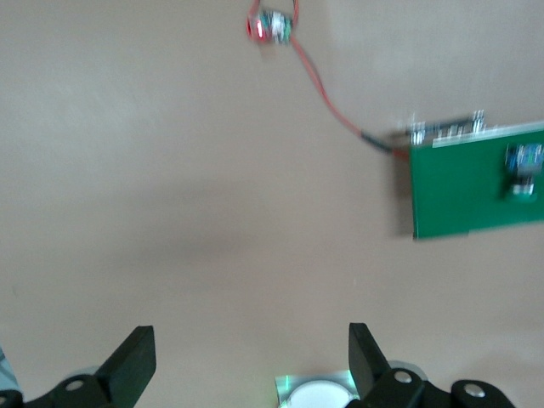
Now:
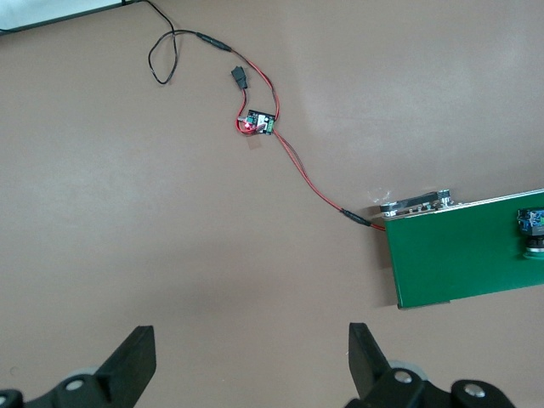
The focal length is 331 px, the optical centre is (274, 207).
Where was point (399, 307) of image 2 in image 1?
[415, 239]
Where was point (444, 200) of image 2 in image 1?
[476, 122]
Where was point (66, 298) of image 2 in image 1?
[62, 221]
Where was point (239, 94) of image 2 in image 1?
out of view
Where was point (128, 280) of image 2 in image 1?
[128, 203]
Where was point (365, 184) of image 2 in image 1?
[389, 104]
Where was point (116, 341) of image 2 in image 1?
[117, 265]
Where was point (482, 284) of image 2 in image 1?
[505, 215]
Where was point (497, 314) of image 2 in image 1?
[510, 248]
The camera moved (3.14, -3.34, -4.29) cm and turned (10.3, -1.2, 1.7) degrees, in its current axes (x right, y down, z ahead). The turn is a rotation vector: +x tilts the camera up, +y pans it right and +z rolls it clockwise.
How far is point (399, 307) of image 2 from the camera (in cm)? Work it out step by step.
Match in image 1: (415, 239)
Lens distortion: small
Corrected for the turn = (415, 239) rotated by (-10.3, 1.2, -1.7) degrees = (430, 297)
Parallax in x = 430 − 399 = 31 px
Pixels from centre = 430 − 274 = 156 px
Depth = (focal length × move right − pixels from centre × move ahead) ÷ parallax = (331 × 3.14 − 156 × (-4.29)) ÷ 31 = (1039.34 − (-669.24)) ÷ 31 = 1708.58 ÷ 31 = 55.1 cm
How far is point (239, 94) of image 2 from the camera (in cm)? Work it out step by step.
Match in image 1: out of view, so can't triangulate
Depth by eye ≈ 59.2 cm
